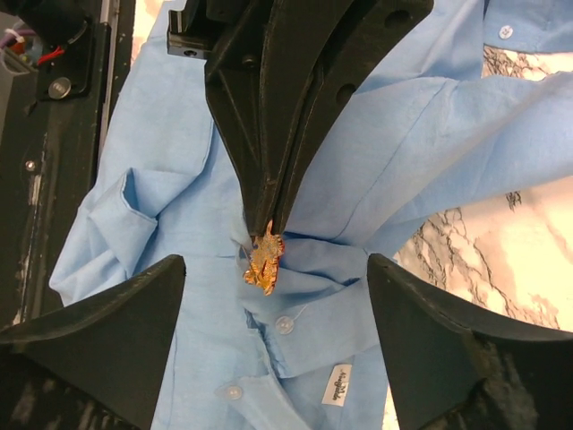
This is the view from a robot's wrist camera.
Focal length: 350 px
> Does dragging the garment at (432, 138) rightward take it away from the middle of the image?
Yes.
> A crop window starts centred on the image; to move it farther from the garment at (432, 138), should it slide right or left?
Left.
